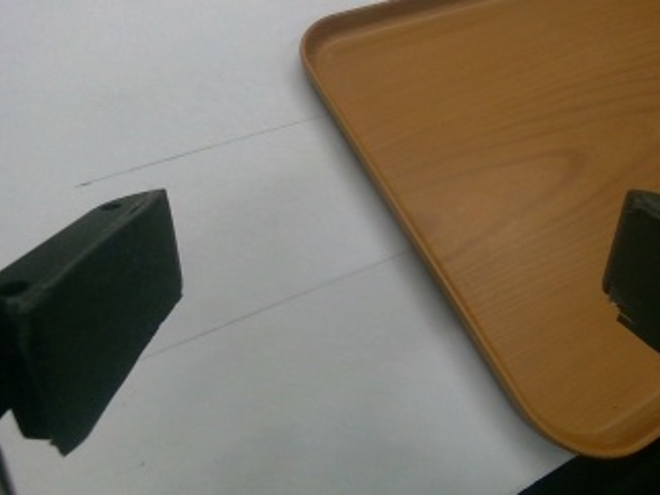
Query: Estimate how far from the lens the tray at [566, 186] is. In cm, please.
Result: 22.8 cm.
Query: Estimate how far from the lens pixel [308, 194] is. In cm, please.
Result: 22.5 cm.
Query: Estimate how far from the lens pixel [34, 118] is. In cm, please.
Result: 23.9 cm.
